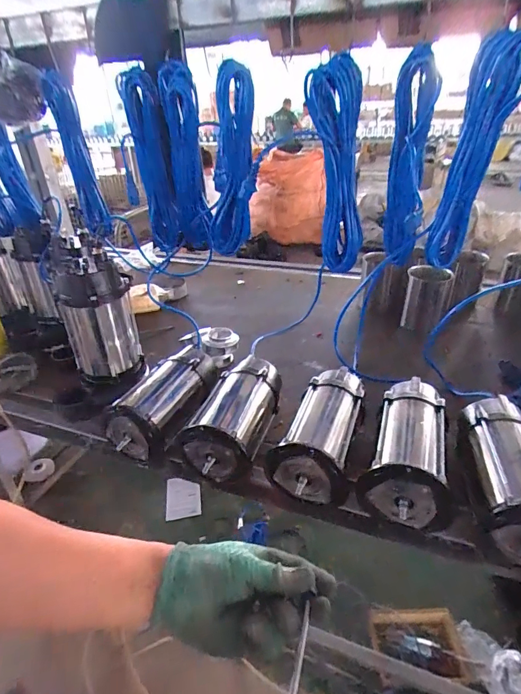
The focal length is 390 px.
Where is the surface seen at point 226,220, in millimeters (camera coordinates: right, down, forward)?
(-79, -295, 918)

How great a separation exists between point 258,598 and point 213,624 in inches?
1.80

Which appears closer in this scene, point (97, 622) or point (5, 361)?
point (97, 622)

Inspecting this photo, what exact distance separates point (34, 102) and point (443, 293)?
117.6 cm

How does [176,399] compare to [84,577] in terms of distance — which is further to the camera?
[176,399]

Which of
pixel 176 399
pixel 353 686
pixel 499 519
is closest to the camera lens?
pixel 499 519

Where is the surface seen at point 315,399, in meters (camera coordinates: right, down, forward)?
(0.103, 0.099, 0.740)

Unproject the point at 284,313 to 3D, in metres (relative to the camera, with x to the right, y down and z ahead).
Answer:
(0.081, -0.112, 1.326)

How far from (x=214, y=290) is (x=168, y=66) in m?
0.895

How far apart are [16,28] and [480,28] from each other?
3.394ft

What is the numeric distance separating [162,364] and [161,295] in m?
0.624

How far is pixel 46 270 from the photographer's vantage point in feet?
3.444

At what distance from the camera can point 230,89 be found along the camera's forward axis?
71.6cm

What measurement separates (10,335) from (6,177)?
1.419 feet

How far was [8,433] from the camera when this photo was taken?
153.4 cm

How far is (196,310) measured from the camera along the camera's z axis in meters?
1.396

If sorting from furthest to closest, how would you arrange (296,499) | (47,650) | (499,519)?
(47,650) → (296,499) → (499,519)

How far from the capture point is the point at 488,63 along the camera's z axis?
0.568 metres

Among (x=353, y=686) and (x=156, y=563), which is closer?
(x=156, y=563)

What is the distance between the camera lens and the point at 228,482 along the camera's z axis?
722mm

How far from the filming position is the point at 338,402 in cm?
74.5

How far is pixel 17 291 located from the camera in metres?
1.150

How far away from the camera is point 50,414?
903 millimetres
